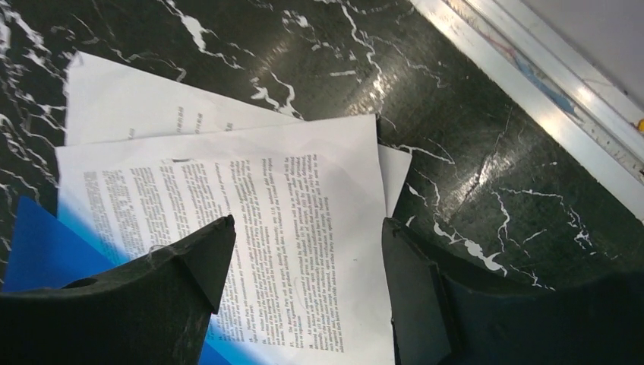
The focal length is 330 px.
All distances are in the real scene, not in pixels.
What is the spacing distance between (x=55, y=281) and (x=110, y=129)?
0.597 ft

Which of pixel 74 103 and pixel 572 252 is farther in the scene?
pixel 74 103

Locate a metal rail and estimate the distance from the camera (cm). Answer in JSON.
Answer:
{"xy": [531, 99], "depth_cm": 19.9}

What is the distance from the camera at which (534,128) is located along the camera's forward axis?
20.1cm

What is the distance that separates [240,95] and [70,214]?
21.4cm

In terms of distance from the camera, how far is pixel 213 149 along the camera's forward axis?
0.26 m

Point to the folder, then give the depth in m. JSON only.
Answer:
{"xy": [38, 251], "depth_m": 0.333}

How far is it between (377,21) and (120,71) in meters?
0.21

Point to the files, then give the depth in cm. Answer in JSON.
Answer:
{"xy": [228, 175], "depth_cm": 25.6}

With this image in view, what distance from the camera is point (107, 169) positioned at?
11.29 inches

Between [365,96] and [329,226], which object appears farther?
[329,226]

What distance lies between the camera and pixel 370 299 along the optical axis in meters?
0.25

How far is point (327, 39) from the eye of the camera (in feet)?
0.73

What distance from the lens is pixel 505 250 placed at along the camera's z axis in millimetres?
220

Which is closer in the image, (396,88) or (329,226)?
(396,88)

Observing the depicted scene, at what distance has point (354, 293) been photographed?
250 mm

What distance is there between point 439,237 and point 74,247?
1.103 ft

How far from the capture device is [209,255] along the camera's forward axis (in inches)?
4.66

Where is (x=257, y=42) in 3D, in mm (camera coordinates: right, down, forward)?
(-47, -102, 234)

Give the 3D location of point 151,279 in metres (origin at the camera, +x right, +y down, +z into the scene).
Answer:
(-0.041, 0.022, 0.079)
